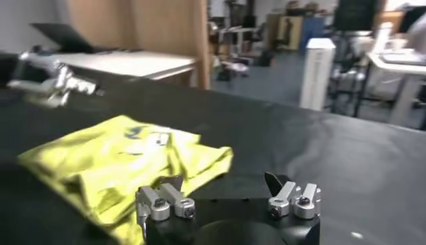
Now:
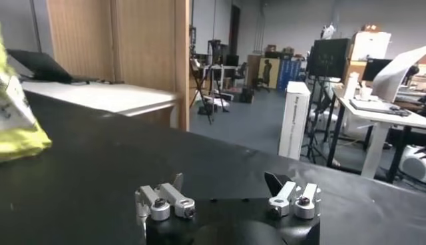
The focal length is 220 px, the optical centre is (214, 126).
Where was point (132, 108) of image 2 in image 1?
[153, 73]
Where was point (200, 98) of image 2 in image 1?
[218, 64]
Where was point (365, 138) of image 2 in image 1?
[393, 97]
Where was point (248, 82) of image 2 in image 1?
[267, 44]
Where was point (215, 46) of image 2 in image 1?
[232, 6]
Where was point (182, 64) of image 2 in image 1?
[199, 28]
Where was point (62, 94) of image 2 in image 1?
[88, 63]
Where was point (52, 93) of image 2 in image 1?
[79, 63]
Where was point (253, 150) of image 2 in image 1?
[274, 103]
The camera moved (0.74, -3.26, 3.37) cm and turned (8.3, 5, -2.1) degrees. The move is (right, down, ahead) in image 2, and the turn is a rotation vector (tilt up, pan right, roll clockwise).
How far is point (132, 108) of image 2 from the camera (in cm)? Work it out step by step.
Same point in image 1: (153, 73)
Lens distortion: small
With the camera's turn undone = (153, 73) rotated by (-8.3, -5, 2.1) degrees = (135, 102)
Parallax in y = 102 - 108 = -6 px, too small to triangulate
Depth ≈ 104.2 cm
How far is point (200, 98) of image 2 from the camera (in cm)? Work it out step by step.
Same point in image 1: (218, 64)
Lens distortion: small
With the camera's turn undone = (218, 64) rotated by (-8.3, -5, 2.1) degrees = (201, 97)
Parallax in x = 201 - 200 = 1 px, too small to triangulate
Depth ≈ 493.9 cm
